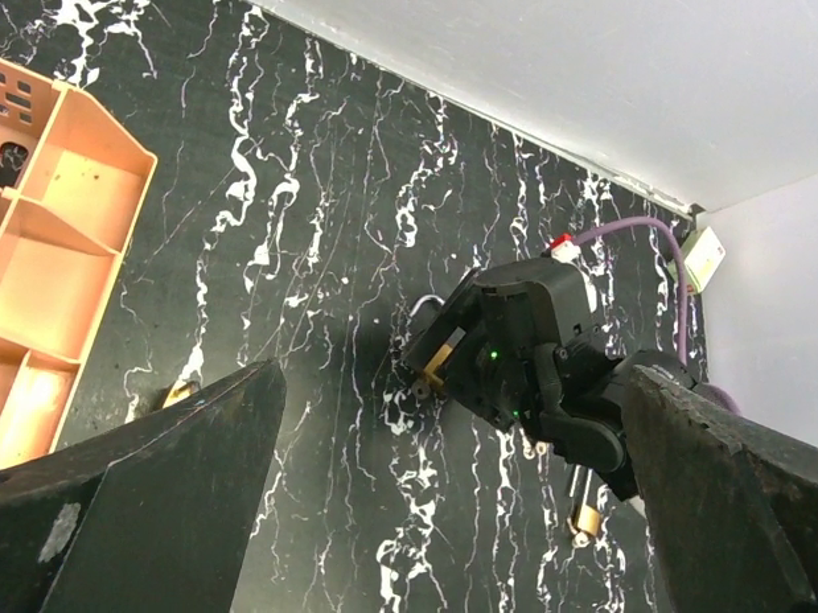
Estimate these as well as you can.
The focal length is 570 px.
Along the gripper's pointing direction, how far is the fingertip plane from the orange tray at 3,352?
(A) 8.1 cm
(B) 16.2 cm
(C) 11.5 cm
C
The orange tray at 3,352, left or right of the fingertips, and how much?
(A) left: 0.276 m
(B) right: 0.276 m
A
